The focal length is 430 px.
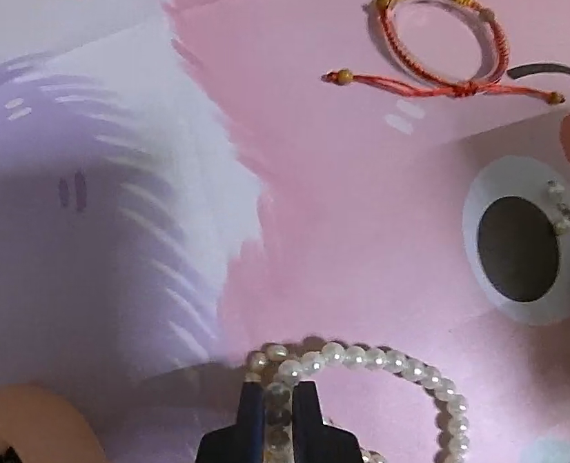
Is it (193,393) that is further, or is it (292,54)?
(292,54)

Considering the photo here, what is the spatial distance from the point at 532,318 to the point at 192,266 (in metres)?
0.128

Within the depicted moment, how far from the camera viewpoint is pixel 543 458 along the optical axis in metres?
0.128

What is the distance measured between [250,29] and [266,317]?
11.9 cm

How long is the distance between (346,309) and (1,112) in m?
0.170

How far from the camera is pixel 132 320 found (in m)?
0.137

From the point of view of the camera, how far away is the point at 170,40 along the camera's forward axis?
16.5cm

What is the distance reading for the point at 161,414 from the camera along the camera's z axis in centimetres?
13.0

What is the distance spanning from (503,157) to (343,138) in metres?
0.067

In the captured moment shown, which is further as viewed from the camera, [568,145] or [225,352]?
[568,145]

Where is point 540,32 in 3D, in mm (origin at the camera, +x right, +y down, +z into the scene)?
(133, -109, 177)

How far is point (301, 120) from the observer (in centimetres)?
15.6

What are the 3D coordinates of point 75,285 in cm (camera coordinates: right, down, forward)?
(-7.5, 1.8, 14.0)

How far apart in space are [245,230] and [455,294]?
7.8cm

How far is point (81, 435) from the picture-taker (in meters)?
0.119

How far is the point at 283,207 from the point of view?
0.486 feet

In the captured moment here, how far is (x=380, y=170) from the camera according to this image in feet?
0.501

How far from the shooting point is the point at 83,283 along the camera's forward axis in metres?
0.140

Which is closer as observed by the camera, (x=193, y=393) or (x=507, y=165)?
(x=193, y=393)

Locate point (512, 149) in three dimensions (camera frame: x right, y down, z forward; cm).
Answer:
(9.4, -3.7, 15.8)

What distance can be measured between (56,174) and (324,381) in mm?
128
